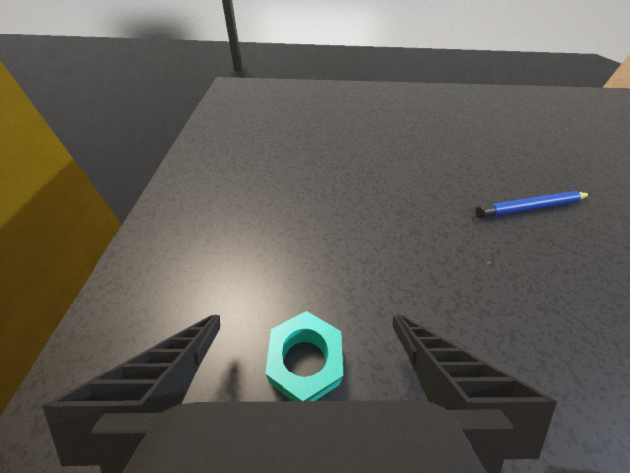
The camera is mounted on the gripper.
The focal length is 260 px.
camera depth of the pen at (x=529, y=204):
24.0 cm.
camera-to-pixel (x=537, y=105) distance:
42.3 cm.
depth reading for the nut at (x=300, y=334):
15.0 cm.
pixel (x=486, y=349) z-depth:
16.0 cm.
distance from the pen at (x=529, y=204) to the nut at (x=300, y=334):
24.1 cm.
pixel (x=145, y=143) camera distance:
180.3 cm.
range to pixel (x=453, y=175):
28.3 cm.
